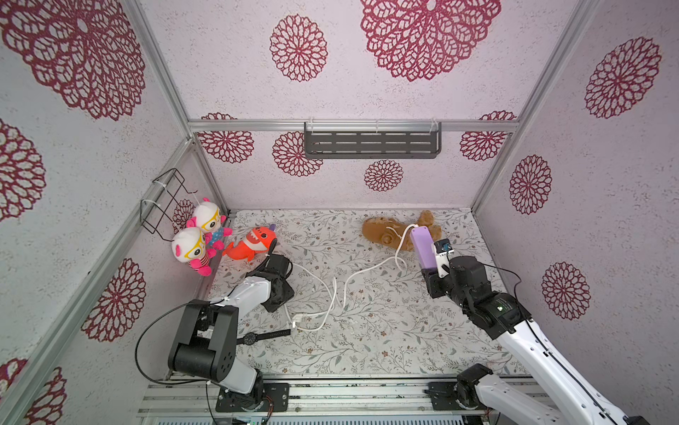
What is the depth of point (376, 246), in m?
1.108
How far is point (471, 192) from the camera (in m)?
1.210
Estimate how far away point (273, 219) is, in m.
1.206
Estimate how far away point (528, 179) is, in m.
0.944
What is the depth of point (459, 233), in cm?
115.6
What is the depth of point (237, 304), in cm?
51.4
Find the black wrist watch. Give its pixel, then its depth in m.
(249, 338), 0.861 m
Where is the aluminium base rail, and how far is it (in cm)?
(341, 400), 75.7 cm
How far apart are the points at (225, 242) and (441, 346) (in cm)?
93.4
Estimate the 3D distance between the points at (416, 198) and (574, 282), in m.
0.657
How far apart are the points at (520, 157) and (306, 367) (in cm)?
105.5
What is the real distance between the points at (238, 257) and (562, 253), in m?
1.110
